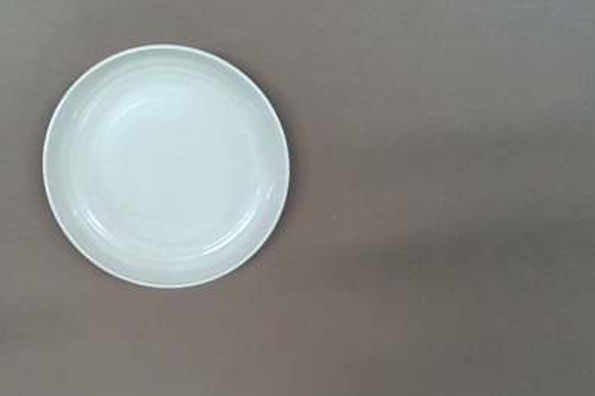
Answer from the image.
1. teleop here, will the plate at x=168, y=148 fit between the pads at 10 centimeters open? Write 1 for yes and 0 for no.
0
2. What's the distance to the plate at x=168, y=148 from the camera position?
around 48.7 centimeters
